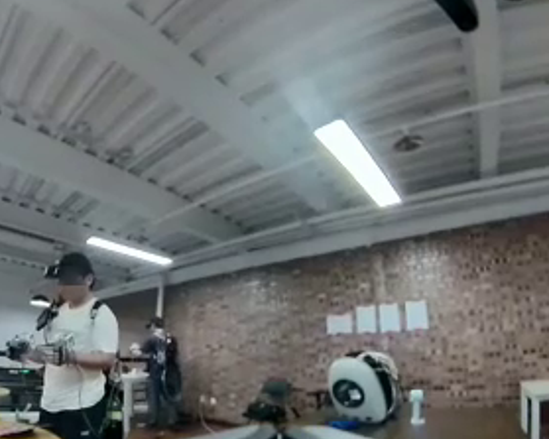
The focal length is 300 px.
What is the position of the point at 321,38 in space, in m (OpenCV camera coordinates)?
(0.283, -1.120, 1.753)

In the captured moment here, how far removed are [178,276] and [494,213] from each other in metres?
4.644

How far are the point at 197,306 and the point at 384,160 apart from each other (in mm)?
3365

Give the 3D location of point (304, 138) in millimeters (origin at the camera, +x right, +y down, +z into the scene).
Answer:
(255, -710, 2634)

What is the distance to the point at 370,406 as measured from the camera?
4.080ft

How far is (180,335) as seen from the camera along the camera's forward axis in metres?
4.420

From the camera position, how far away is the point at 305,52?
6.070 ft

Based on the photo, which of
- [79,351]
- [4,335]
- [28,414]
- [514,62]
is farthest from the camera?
[4,335]

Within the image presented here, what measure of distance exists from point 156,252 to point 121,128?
185.0 centimetres

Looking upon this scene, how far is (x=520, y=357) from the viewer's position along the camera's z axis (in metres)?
2.090

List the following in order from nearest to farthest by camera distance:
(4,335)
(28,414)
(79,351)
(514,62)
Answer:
(79,351) < (514,62) < (28,414) < (4,335)

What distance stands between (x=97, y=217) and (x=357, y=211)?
339.3cm

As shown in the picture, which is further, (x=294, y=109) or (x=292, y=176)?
(x=292, y=176)

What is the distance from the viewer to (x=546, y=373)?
6.251 feet

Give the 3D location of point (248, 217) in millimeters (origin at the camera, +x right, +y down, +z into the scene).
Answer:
(-346, -33, 4065)

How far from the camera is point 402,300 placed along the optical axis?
289.1cm

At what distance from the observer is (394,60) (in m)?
1.856

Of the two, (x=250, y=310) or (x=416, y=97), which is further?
(x=250, y=310)

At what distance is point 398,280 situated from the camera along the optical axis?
299.7 cm

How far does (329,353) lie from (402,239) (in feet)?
4.969

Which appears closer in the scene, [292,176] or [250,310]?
[292,176]

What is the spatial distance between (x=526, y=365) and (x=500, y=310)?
578mm

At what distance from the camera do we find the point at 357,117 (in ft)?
7.757
